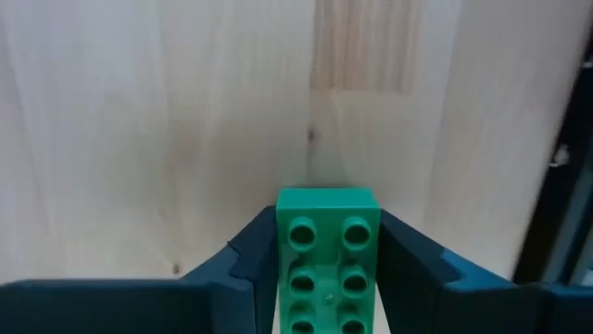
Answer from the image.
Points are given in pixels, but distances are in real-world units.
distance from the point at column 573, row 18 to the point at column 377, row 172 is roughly 8.6 cm
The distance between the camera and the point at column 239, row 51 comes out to 9.7 cm.
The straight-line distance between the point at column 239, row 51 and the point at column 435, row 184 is 8.7 cm.
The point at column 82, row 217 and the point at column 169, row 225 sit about 3.2 cm from each other.
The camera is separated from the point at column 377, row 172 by 11.2 cm.
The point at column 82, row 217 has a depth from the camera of 11.1 cm.
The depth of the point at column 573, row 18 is 10.4 cm.
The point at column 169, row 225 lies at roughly 11.3 cm from the camera.
